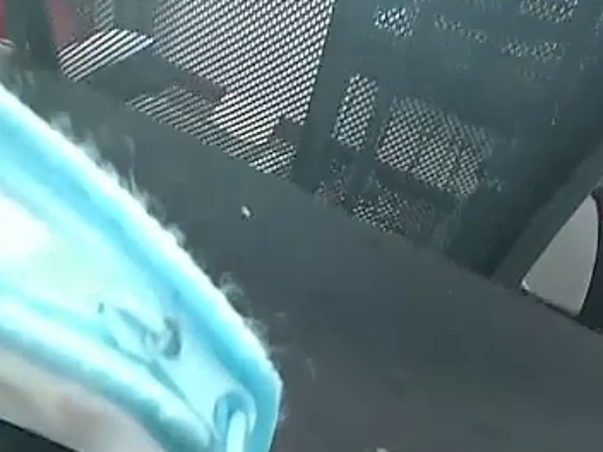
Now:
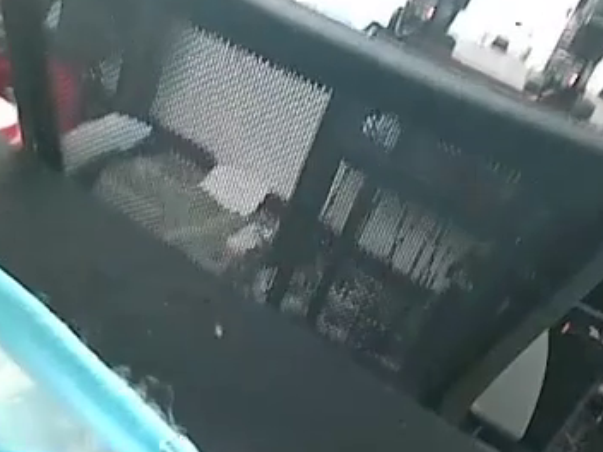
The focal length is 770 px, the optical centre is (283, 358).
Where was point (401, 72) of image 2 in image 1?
out of view
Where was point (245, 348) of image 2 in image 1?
[273, 224]
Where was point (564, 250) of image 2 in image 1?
out of view
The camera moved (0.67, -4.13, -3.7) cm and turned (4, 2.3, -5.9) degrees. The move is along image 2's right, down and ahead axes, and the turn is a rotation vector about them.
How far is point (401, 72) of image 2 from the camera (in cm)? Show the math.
In image 1: out of view, so can't triangulate
Estimated depth ≈ 43.2 cm
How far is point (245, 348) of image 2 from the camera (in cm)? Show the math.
In image 1: (273, 224)
Lens distortion: small
Without the rotation = (273, 224) rotated by (-4, -2.3, 5.9) degrees = (253, 277)
Disparity in y = 277 - 348 = -71 px
Pixels from centre = 277 - 358 = -81 px
Depth = (focal length * move down - pixels from centre * move ahead) / disparity = (770 * (-4.13) - (-81) * (-3.7)) / (-71) = (-3180.1 - 299.7) / (-71) = -3479.8 / (-71) = 49.0 cm
